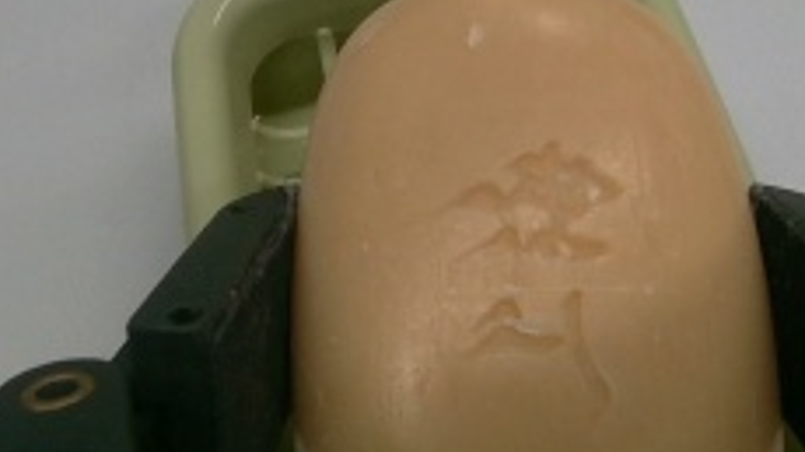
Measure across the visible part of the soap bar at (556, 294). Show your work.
True size ≈ 5.2 cm
Endpoints: (295, 294), (764, 294)
Size in pixels = 764 - 295 = 469 px
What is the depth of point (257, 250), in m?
0.081
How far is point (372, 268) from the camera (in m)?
0.079
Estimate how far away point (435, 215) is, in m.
0.080
